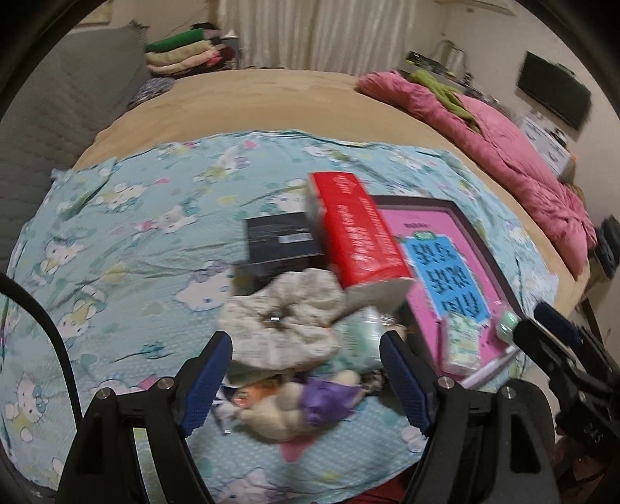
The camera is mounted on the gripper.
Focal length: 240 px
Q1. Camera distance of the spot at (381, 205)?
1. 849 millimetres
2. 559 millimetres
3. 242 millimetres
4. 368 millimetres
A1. 4

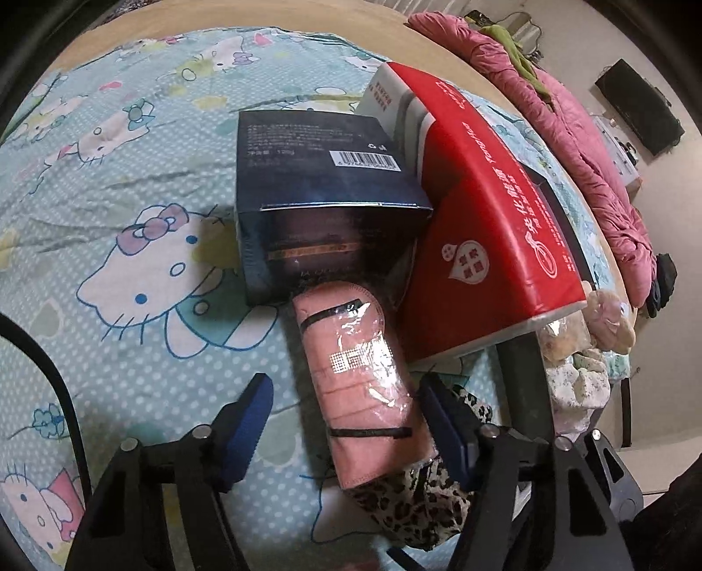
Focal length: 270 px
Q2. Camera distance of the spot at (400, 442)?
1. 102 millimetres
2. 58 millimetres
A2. 1

